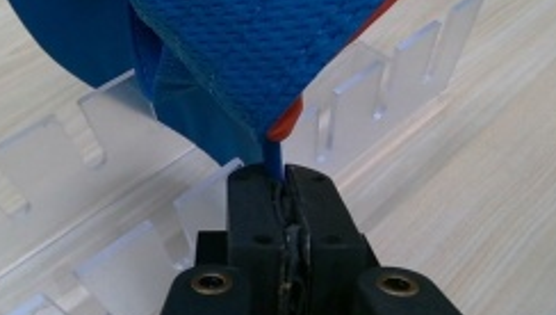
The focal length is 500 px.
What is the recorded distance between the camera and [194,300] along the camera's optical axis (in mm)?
68

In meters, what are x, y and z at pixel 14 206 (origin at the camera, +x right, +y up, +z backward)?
(-0.130, -0.024, -0.232)

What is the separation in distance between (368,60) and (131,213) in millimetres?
169

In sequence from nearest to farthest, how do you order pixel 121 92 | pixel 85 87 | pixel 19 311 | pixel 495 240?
pixel 19 311 → pixel 121 92 → pixel 495 240 → pixel 85 87

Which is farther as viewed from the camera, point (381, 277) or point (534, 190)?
point (534, 190)

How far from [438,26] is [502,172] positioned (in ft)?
0.279

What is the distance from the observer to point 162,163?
24.7 cm

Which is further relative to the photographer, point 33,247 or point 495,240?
point 495,240

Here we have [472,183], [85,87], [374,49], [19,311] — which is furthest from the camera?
[374,49]

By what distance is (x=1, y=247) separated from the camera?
201 mm

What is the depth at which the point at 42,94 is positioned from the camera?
28.3 cm

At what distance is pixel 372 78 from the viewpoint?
0.696 feet

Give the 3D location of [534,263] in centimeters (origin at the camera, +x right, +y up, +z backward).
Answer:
(11.4, -4.8, -22.9)

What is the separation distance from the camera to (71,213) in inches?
8.67

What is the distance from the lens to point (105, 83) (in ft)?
0.646

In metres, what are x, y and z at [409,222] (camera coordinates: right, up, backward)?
(0.061, -0.031, -0.239)

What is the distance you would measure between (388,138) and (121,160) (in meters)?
0.139

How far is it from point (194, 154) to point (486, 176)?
14.8 cm

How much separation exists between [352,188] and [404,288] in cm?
17.4

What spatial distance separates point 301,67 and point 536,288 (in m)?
0.174

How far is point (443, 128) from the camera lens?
0.278 m

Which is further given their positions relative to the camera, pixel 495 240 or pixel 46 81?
pixel 46 81

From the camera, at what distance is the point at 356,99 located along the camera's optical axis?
0.214 m
